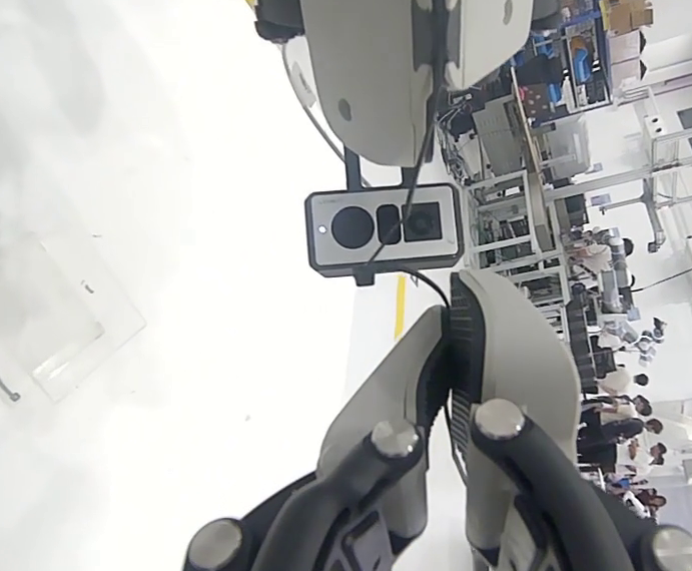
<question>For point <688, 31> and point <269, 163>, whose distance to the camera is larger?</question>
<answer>point <688, 31></answer>
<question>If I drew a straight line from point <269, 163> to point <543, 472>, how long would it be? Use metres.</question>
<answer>0.64 meters</answer>
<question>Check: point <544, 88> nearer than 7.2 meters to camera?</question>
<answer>yes</answer>
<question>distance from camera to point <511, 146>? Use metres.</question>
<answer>4.60 meters</answer>
